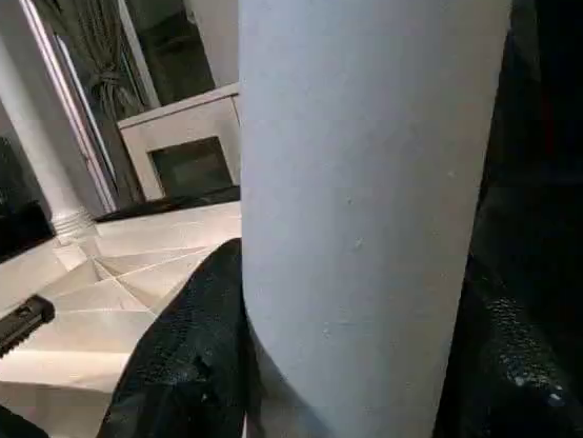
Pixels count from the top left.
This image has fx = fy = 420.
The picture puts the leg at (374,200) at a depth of 5 cm.
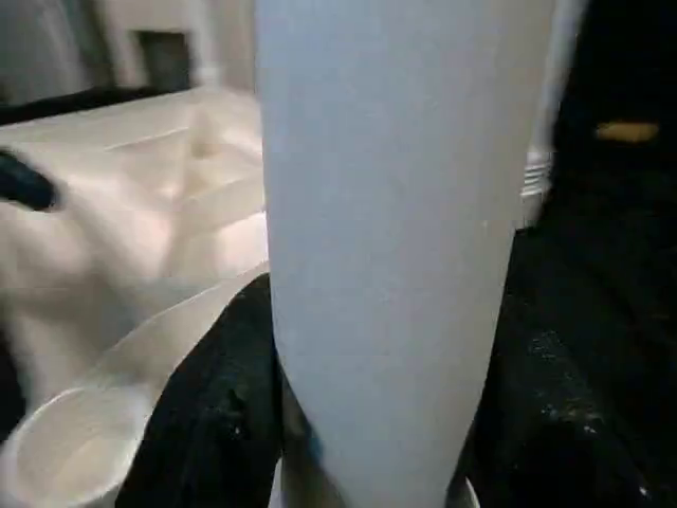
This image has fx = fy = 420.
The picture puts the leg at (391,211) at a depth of 6 cm.
